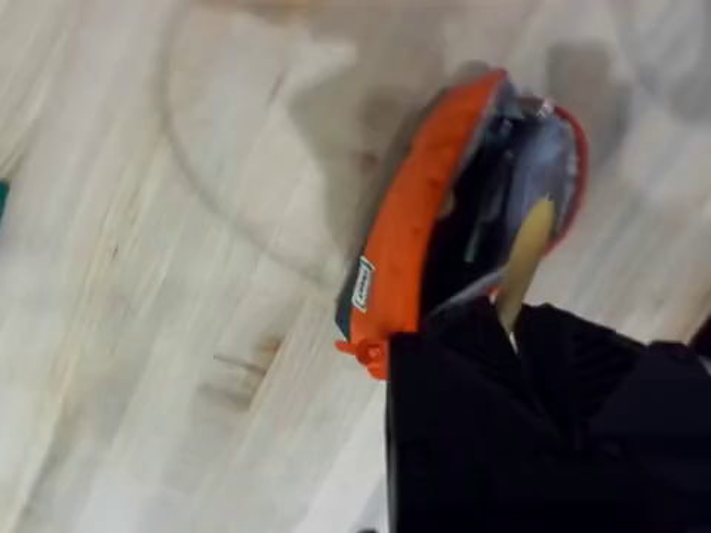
**Question:** Which is at a greater distance from the camera, point column 528, row 22 or point column 128, row 502?
**Answer:** point column 128, row 502

**Question:** What depth does the camera see point column 181, row 194 at in metres?
**Answer:** 0.409m

**Question:** Work out how far point column 357, row 452 is from the camera's viewpoint. In metres, please.
**Answer:** 0.481m

